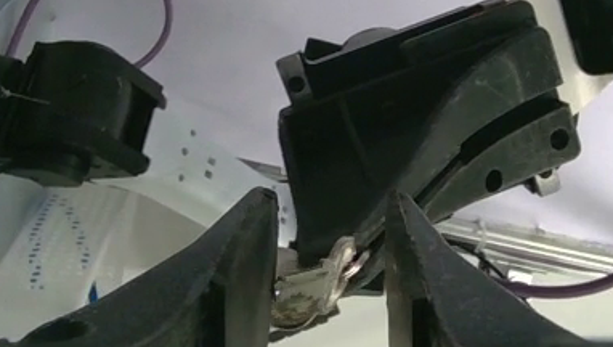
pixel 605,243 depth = 35.9in
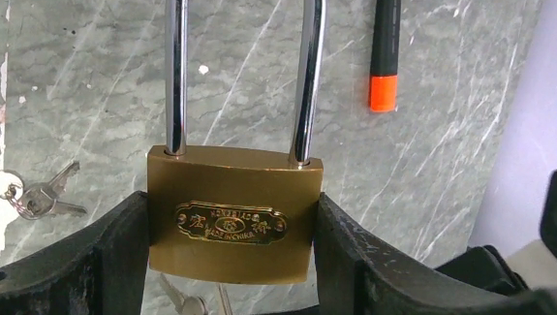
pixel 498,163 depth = 25.9in
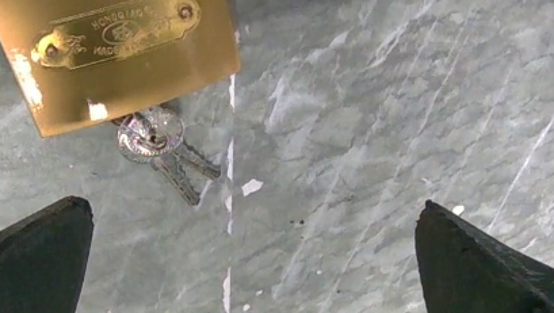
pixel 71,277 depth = 5.3in
